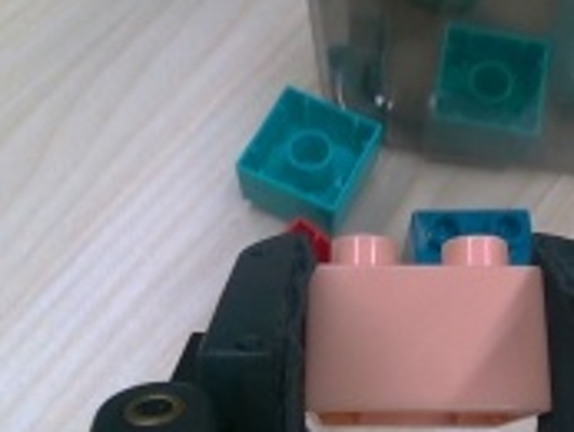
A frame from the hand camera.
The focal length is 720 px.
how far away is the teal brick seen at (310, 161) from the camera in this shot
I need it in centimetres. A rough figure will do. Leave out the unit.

22

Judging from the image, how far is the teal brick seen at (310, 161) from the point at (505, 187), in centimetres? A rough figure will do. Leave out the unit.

6

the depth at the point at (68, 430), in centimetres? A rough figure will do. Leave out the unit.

20

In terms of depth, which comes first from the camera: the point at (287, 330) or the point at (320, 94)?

point at (287, 330)

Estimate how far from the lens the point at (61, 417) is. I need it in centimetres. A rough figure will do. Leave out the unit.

20

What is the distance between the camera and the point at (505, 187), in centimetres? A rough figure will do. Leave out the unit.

22

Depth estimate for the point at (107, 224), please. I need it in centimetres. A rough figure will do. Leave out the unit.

23

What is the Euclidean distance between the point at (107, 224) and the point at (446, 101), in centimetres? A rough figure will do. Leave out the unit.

11

